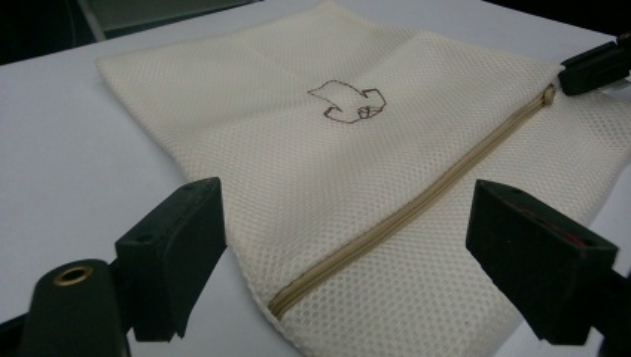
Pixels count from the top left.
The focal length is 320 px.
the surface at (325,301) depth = 0.159 m
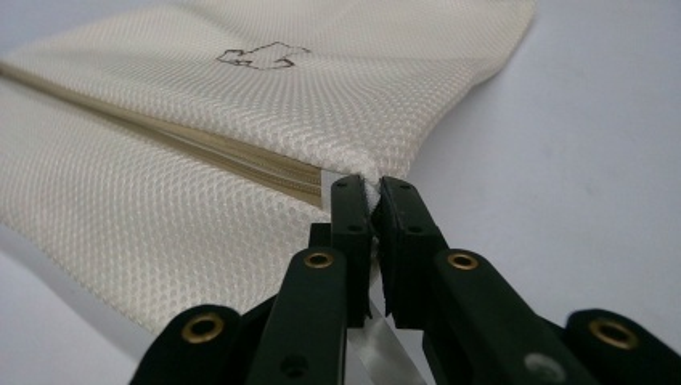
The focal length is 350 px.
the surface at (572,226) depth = 0.166 m
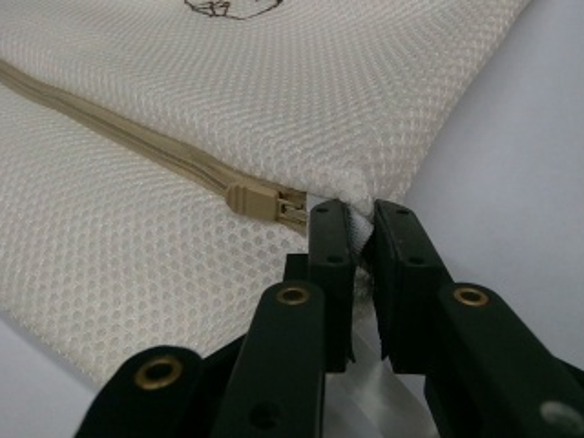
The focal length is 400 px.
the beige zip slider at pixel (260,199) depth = 0.110 m
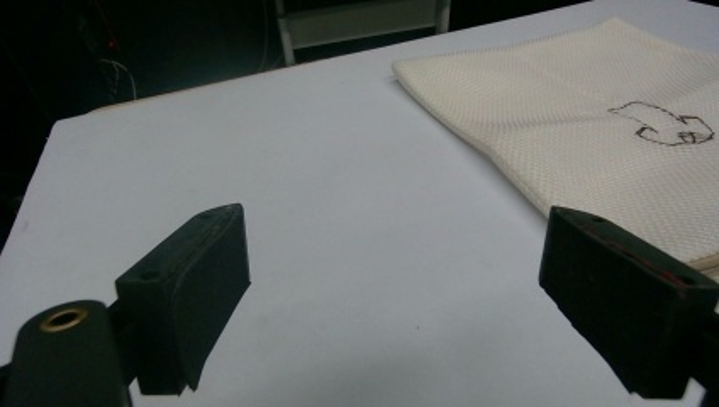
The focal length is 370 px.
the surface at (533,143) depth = 0.271 m
